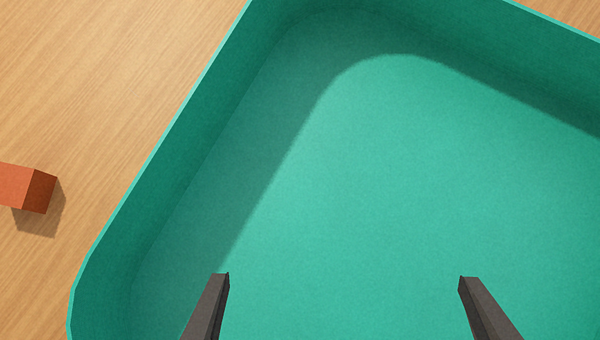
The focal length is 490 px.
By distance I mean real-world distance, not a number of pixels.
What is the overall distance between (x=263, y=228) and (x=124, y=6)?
169 mm

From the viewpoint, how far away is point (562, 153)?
10.59 inches

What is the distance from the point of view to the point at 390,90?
284mm

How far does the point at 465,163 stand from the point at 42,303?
250 millimetres

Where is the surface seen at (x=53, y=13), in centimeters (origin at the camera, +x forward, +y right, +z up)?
(31.4, -15.8, 10.1)

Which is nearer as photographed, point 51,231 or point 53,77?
point 51,231

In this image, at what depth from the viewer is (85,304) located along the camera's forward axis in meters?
0.22

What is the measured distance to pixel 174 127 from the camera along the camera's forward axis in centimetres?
22.7

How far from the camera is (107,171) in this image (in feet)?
0.95

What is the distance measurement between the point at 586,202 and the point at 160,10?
273 millimetres

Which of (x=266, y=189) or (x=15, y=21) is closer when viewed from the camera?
(x=266, y=189)

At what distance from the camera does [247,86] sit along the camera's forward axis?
28.7 centimetres

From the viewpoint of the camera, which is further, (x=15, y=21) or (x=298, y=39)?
(x=15, y=21)

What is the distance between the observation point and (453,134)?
0.28 meters

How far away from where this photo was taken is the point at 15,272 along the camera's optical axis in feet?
0.92

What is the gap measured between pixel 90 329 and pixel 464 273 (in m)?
0.19

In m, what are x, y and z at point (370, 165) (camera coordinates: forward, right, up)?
(0.275, 0.040, 0.003)
